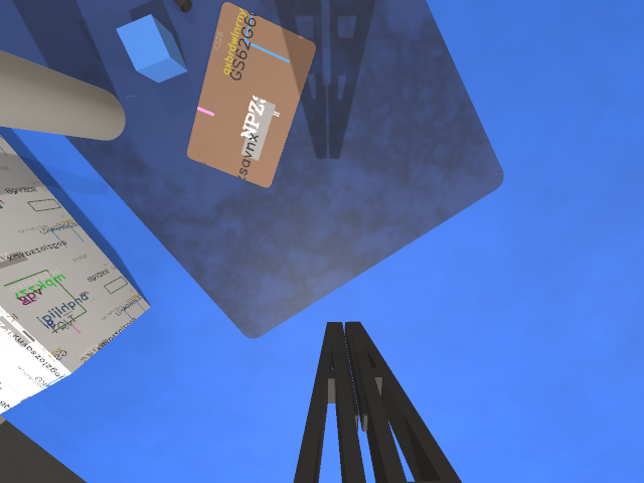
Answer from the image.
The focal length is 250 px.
In the photo, the card is found to the left of the gripper.
Looking down the gripper's axis, the fingertips are behind the cube at (152, 48) by 6.9 cm.
The forward offset of the card from the gripper's fingertips along the gripper's axis is 8.7 cm.
The cylinder lies roughly 15.5 cm from the fingertips.
Before approaching the cube at (152, 48), the arm must first move 9.0 cm left and 11.4 cm up.
